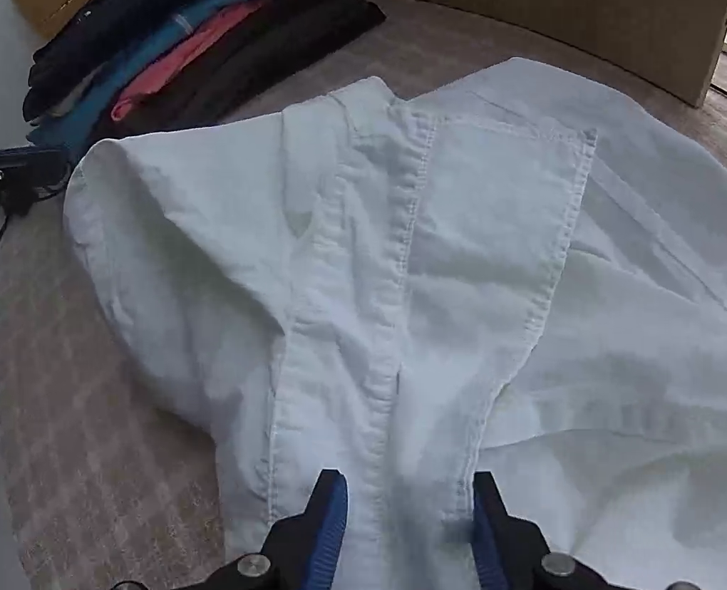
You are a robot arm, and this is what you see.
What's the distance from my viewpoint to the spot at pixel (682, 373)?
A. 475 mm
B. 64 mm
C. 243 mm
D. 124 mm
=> D. 124 mm
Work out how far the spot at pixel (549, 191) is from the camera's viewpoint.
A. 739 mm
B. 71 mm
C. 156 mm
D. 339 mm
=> C. 156 mm
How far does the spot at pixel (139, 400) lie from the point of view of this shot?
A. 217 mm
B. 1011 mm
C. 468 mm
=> A. 217 mm
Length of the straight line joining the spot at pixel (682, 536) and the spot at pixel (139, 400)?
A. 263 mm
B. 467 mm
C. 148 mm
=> A. 263 mm
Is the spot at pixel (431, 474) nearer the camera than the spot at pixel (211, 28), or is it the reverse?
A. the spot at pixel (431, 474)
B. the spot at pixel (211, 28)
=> A. the spot at pixel (431, 474)
